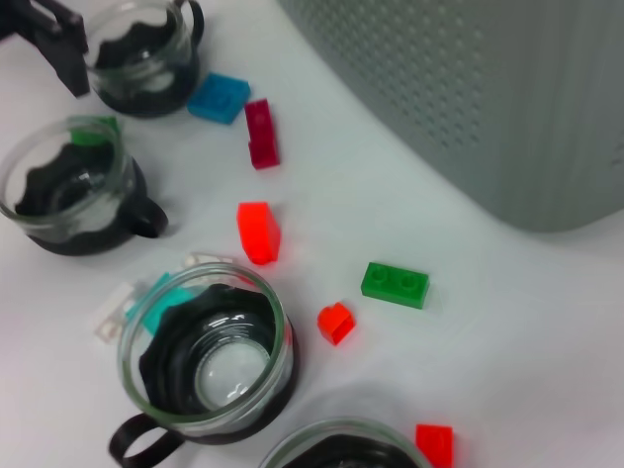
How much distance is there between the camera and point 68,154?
0.373 m

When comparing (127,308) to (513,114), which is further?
(127,308)

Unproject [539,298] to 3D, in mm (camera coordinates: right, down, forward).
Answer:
(111, 31, 292)

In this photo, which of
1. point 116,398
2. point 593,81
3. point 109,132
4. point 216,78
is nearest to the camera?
point 593,81

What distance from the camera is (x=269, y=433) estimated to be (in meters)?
0.282

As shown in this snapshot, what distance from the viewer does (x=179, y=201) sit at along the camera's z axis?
37.6 centimetres

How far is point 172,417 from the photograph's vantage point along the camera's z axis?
0.251m

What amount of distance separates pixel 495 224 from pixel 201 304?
160mm

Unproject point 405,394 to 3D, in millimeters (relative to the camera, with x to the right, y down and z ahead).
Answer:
(44, 75, 280)

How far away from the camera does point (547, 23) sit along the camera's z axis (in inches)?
7.84

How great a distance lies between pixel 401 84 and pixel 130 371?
193 mm

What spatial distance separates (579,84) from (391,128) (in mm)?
148

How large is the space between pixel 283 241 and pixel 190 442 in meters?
0.117

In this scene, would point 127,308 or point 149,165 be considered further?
point 149,165

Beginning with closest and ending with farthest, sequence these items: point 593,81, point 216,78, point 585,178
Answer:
point 593,81
point 585,178
point 216,78

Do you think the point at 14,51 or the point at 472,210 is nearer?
the point at 472,210

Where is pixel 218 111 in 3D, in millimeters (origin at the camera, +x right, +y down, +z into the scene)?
(-63, -82, 401)

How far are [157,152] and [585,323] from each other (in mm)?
279

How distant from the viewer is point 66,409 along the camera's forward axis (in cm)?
31.2

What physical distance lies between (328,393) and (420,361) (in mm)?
47

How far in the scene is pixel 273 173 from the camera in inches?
14.69

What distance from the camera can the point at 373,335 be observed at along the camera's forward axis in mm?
299

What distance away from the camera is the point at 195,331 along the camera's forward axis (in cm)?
30.3
